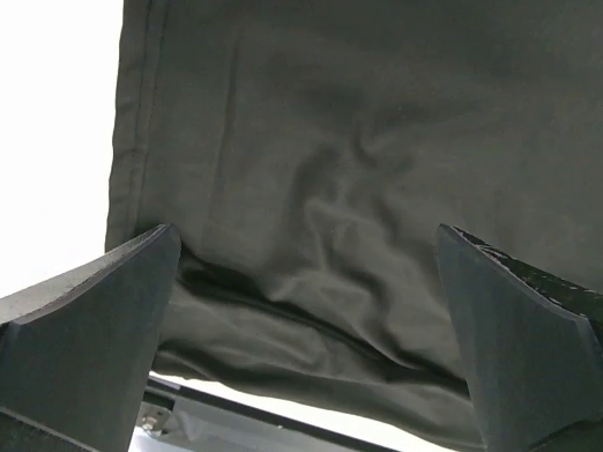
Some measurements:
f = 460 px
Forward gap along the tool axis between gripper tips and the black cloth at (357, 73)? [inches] 2.3
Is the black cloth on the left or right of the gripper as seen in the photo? right
